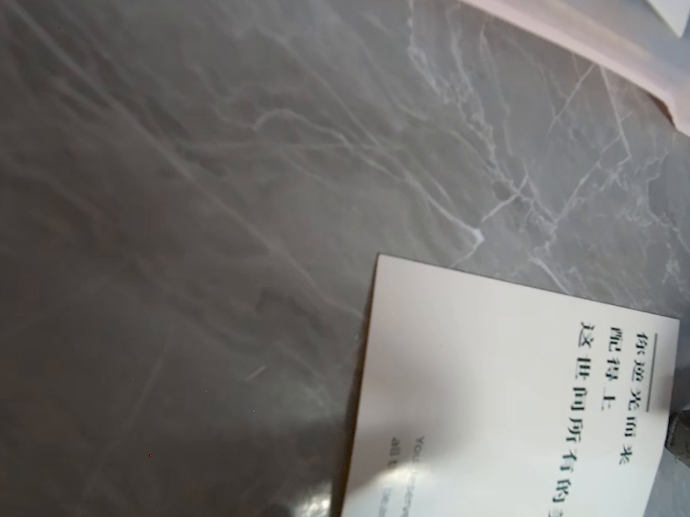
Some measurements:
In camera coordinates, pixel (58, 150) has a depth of 7.6 cm.
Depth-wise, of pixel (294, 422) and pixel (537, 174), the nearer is pixel (294, 422).
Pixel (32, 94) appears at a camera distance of 7.5 cm.
